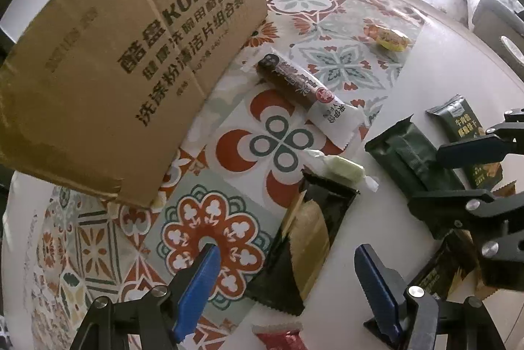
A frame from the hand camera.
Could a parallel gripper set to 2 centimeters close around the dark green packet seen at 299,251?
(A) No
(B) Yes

A

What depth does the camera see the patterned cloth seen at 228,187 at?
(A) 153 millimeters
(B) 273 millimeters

A

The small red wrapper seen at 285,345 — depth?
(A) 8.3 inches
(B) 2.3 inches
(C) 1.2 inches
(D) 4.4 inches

D

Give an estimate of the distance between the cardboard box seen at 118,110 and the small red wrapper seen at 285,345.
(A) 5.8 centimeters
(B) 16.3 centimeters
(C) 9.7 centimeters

B

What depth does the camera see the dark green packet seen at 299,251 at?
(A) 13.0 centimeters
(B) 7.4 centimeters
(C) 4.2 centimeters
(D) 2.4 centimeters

A

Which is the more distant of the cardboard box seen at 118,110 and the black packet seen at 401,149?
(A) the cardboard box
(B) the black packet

B

